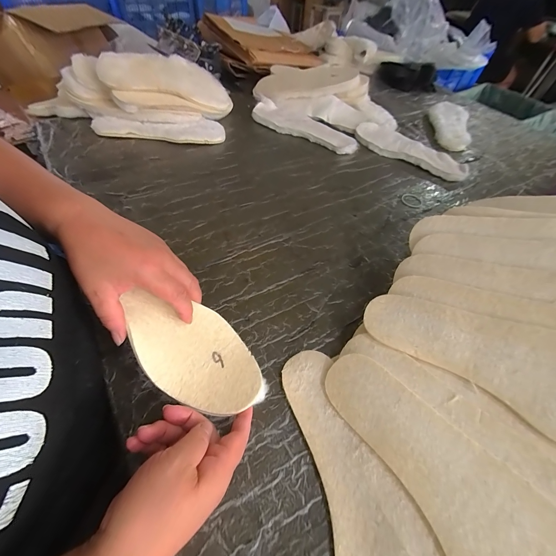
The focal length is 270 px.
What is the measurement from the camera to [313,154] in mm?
644

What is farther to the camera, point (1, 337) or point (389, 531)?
point (389, 531)

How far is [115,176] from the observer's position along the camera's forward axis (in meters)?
0.514

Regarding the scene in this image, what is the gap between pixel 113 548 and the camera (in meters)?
0.159

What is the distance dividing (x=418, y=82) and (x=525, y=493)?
3.737ft

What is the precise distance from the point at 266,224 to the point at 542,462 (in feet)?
1.403

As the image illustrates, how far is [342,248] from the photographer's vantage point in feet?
1.498

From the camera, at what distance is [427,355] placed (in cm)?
28.7

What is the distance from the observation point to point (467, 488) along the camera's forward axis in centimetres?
22.1

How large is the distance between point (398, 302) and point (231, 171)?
420 millimetres

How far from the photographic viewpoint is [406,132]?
753 mm

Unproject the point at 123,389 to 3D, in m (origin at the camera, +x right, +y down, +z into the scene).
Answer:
(-0.163, 0.117, 0.285)

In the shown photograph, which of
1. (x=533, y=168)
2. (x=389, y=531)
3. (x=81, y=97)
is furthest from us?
(x=533, y=168)

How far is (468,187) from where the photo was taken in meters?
0.603

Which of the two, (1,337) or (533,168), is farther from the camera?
(533,168)

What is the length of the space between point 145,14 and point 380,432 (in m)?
2.844

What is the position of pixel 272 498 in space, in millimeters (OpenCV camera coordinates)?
(-5, 199, 244)

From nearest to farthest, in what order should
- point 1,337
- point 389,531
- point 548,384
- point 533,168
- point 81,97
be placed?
point 1,337 → point 389,531 → point 548,384 → point 81,97 → point 533,168

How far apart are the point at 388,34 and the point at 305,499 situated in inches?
60.55

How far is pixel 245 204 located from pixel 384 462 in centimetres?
42.2

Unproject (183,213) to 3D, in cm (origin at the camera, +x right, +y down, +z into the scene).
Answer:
(-16.4, -11.3, 47.1)

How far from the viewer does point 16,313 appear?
0.625 feet

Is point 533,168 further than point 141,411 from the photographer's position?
Yes
